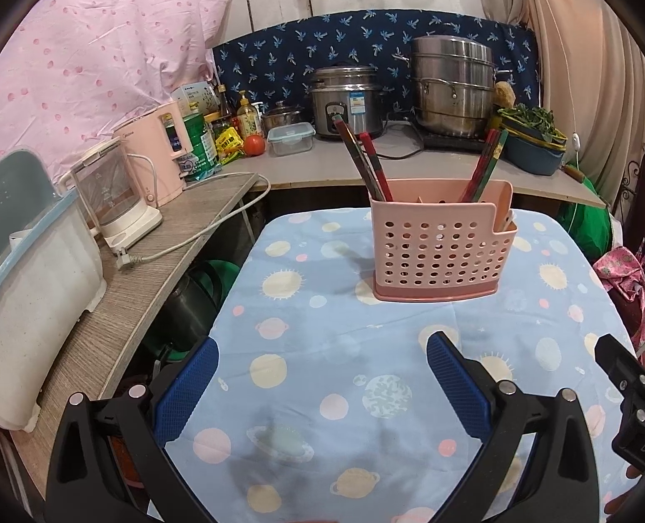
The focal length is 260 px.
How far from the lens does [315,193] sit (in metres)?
0.606

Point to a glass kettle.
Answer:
(112,198)

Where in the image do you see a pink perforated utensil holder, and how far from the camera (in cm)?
[438,250], 26.8 cm

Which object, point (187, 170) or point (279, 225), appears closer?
point (279, 225)

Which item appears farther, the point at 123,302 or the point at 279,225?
the point at 279,225

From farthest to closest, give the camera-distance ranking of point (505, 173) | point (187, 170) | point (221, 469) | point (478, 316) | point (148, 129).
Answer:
point (187, 170) > point (505, 173) > point (148, 129) > point (478, 316) > point (221, 469)

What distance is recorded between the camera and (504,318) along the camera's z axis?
26.8 cm

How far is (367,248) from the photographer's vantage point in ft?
1.389

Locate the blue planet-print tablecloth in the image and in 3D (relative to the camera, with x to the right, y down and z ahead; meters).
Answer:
(340, 356), at (0.021, 0.110, 0.281)

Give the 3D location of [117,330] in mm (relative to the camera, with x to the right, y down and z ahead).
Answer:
(-280, 95, 257)

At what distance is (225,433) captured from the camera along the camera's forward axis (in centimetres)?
21.9

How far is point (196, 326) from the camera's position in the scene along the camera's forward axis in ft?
1.769

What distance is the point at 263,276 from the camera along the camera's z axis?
408 millimetres

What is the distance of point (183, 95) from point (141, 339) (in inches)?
37.36

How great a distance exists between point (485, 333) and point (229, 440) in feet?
1.058

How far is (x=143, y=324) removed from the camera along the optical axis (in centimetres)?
27.0

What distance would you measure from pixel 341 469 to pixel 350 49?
3.911 feet

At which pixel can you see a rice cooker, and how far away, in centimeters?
(346, 103), 68.4 centimeters

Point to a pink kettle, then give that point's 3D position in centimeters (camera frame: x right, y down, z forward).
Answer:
[162, 157], at (-39.5, -25.7, 50.4)

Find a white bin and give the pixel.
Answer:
[33,290]

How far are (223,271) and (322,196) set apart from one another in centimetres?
34.3

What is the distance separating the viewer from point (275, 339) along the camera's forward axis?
0.312 meters

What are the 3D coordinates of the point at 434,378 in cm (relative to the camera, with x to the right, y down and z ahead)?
(12.1, 12.7, 23.9)
